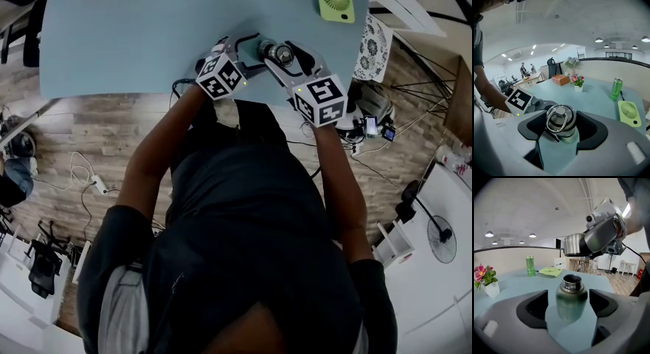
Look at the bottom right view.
| the spot at pixel (547, 234) camera depth | 4.1 m. |
| the spot at pixel (562, 225) camera depth | 3.2 m. |
| the spot at pixel (584, 225) camera depth | 2.6 m. |
| the spot at pixel (554, 239) camera depth | 4.2 m. |
| the spot at pixel (595, 267) camera depth | 2.9 m. |
| farthest of the cup @ (572, 291) and the spot at pixel (599, 284) | The spot at pixel (599, 284). |
| distance between the spot at pixel (584, 225) and the cup @ (572, 291) | 3.8 m. |
